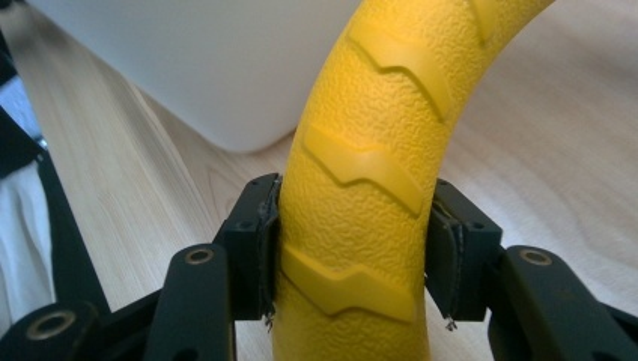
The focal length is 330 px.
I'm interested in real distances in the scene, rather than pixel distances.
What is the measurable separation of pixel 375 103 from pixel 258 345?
155mm

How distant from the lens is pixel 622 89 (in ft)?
0.549

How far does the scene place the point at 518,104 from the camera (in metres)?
0.179

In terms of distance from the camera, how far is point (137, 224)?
0.708 ft

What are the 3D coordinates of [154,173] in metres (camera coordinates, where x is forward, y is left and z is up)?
(0.226, 0.114, 0.005)

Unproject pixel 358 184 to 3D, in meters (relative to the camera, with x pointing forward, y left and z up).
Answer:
(0.061, -0.008, -0.001)

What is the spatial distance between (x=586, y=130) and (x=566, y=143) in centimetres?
1.2

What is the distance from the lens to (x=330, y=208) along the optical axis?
2.45 inches

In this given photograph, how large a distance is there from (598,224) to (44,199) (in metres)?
0.443

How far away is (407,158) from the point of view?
0.204 feet

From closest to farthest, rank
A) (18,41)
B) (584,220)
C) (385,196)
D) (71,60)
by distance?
(385,196) < (584,220) < (71,60) < (18,41)

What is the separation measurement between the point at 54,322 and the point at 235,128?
0.132m

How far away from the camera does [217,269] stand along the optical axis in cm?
6.4

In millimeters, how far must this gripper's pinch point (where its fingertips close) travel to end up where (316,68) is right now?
89

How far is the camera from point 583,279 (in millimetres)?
146

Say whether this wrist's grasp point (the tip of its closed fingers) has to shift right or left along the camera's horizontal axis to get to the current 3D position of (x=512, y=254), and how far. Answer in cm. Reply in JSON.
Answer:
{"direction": "right", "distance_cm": 3.1}

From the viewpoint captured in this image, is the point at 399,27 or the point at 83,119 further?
the point at 83,119

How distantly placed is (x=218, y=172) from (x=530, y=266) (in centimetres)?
18.4

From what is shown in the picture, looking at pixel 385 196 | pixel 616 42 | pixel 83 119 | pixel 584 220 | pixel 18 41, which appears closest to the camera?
pixel 385 196

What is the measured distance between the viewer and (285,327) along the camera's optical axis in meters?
0.071

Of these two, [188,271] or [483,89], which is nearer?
[188,271]

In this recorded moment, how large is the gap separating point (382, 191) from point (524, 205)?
0.446ft

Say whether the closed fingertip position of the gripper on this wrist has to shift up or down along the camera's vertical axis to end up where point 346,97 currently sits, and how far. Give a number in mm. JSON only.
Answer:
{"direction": "up", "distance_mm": 24}

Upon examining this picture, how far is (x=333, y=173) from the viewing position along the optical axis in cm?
6.2

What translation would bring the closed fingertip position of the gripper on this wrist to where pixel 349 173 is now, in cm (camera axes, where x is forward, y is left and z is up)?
(-5.2, 0.3, 1.0)

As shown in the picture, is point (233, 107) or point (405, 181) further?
point (233, 107)

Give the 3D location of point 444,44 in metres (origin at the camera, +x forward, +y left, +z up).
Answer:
(0.062, -0.024, 0.026)
